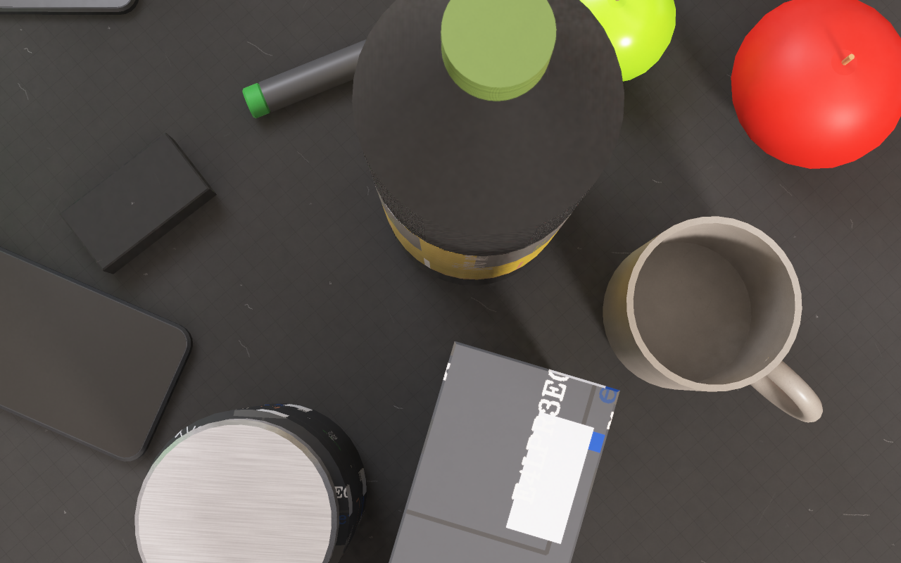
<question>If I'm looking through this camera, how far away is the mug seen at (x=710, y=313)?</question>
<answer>Roughly 62.7cm.</answer>
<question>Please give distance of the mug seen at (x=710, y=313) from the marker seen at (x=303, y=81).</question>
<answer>Roughly 23.5cm.</answer>
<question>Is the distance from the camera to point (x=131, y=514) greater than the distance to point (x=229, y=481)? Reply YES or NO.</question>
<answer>YES.</answer>
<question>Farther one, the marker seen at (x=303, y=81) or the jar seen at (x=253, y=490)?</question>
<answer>The marker.</answer>
